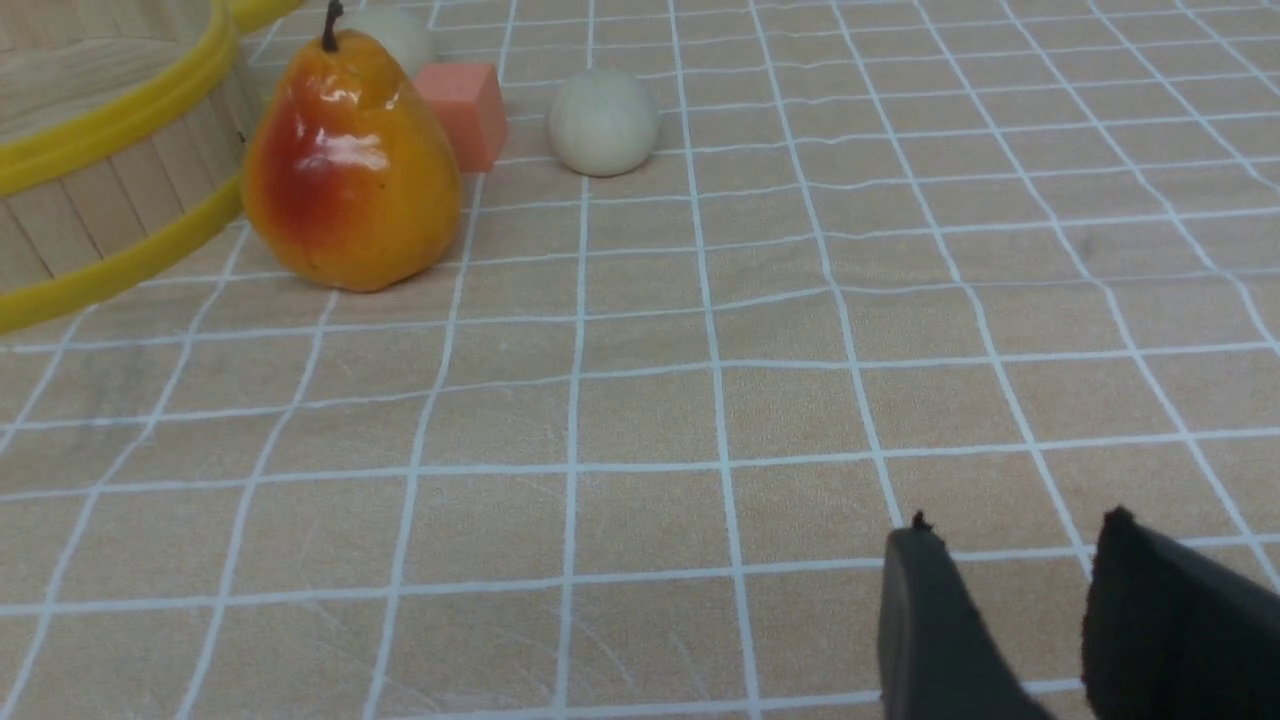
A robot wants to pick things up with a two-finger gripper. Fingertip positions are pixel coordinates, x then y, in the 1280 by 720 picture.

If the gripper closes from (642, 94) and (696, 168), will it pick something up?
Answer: No

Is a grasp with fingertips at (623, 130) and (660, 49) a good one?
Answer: No

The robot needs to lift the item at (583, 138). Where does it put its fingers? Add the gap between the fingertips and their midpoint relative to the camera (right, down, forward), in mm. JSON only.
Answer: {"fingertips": [[555, 181], [661, 105]], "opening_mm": 80, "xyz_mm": [-22, -109, 421]}

